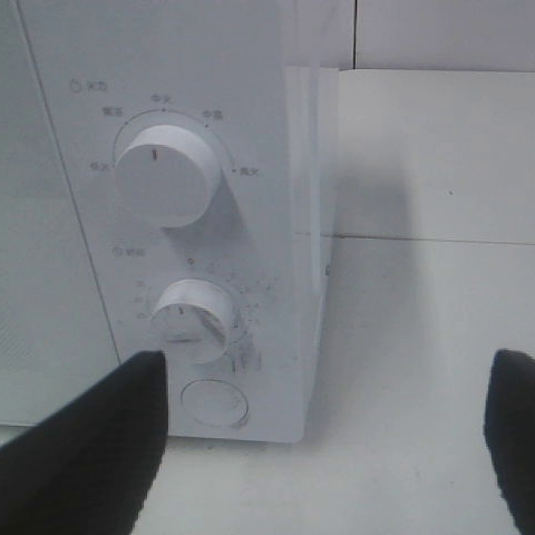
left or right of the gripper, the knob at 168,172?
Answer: The answer is left.
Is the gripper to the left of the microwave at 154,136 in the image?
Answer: no
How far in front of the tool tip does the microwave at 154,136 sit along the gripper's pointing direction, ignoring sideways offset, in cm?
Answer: Approx. 10.7 cm.
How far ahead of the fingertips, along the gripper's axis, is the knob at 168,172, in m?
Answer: Roughly 0.103 m.
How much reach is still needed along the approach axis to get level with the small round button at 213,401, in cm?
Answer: Around 14.6 cm to go.
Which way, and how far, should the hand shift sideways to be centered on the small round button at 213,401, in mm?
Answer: I'd say 58 mm to the left.
